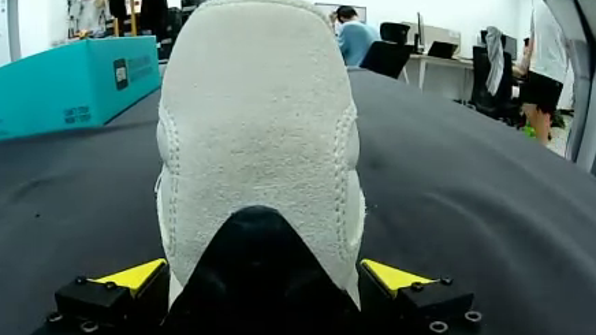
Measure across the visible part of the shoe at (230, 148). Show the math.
Actual size ≈ 5.7 cm
Endpoints: (158, 150), (358, 147)
Size in pixels = √((358 − 158)² + (150 − 147)²) = 200 px
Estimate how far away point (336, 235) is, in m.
0.079
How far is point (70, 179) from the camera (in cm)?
23.5
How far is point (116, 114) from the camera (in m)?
0.456
